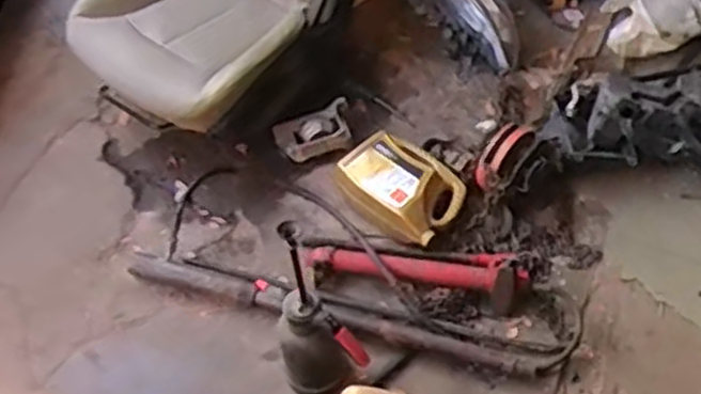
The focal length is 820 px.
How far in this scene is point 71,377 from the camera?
5.711 feet

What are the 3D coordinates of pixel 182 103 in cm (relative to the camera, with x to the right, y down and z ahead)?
(-42.7, -24.1, 222.0)

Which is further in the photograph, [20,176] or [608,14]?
[608,14]

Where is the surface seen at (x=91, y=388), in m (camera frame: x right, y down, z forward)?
(-0.517, 0.389, 1.727)

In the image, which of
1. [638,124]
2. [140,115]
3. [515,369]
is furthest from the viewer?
[140,115]

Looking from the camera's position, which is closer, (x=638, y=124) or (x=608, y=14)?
(x=638, y=124)

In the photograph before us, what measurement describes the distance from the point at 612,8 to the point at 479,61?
445 millimetres

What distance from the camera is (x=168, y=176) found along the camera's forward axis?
2119 millimetres

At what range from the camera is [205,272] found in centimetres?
186.7

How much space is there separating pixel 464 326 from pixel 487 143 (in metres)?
0.453

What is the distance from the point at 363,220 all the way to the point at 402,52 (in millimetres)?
582

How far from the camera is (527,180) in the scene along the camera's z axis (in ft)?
6.113

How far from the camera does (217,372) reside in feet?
5.738

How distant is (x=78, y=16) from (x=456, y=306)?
1100 millimetres

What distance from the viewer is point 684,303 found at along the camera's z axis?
175.7 cm

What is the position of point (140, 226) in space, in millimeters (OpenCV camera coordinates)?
(-475, 71, 1971)

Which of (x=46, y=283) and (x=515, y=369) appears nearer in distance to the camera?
(x=515, y=369)

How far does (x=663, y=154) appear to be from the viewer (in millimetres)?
1889

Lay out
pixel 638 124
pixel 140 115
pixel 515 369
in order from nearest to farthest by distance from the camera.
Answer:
pixel 515 369 < pixel 638 124 < pixel 140 115

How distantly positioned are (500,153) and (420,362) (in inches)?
20.71

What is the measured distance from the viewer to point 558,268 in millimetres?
1845

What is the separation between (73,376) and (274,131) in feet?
2.333

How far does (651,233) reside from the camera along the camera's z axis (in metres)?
1.868
